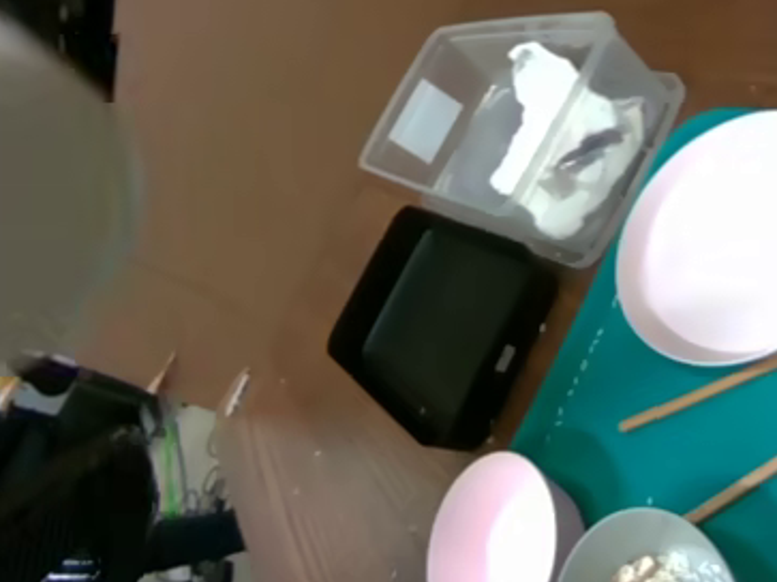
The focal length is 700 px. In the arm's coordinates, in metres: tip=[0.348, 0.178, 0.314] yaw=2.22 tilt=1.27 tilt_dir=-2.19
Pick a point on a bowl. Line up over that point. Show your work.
Bowl: pixel (508, 523)
Where the gripper would land: right of the picture
Gap right in the picture: about -0.274 m
Gap up in the picture: about 0.119 m
Picture right, in the arm's axes = (cos(yaw), sin(yaw)) = (cos(2.22), sin(2.22)) = (-0.605, 0.797)
Picture up, in the arm's axes = (-sin(yaw), cos(yaw)) = (-0.797, -0.605)
Move = gap right * picture right + gap up * picture up = -0.274 * (-0.605, 0.797) + 0.119 * (-0.797, -0.605) = (0.071, -0.290) m
Goal = tip + move = (0.348, 0.178) + (0.071, -0.290) = (0.419, -0.112) m
Distance to move = sqrt(0.071^2 + (-0.290)^2) = 0.299 m
Lined up to begin with (within 0.02 m)? 0.299 >= 0.02, so no
